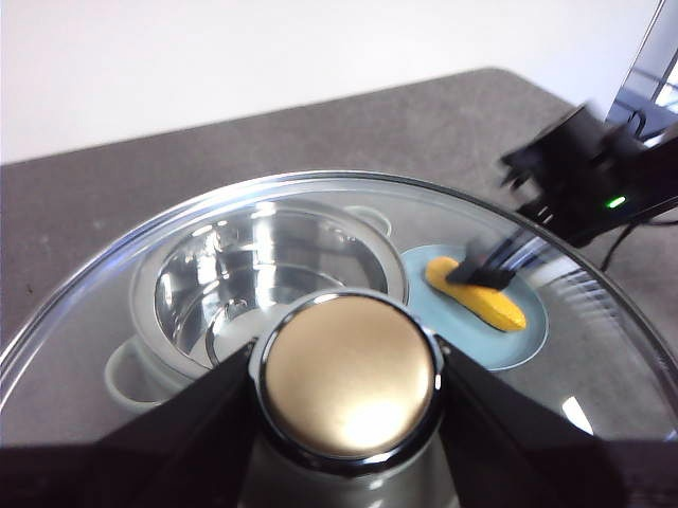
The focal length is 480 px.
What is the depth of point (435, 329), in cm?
56.0
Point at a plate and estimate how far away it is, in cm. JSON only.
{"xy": [498, 349], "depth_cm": 54.7}
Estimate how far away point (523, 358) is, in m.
0.538
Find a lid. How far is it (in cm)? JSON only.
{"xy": [573, 333], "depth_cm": 57.9}
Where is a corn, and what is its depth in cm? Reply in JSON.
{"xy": [485, 302], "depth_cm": 55.9}
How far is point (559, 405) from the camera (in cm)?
50.7
